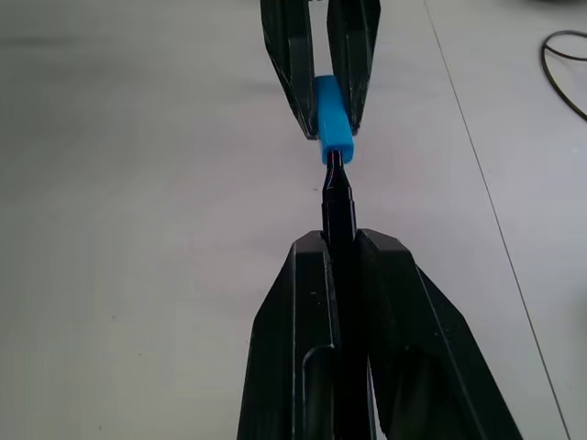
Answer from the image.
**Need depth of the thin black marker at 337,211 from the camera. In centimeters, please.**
9.6 cm from the camera.

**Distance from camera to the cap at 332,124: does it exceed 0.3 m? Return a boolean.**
False

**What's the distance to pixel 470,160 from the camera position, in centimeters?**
The depth is 31.4 cm.

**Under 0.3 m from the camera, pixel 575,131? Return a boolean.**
False

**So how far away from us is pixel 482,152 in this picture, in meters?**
The depth is 0.322 m.

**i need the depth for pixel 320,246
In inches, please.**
Pixel 320,246 sits about 3.4 in away.

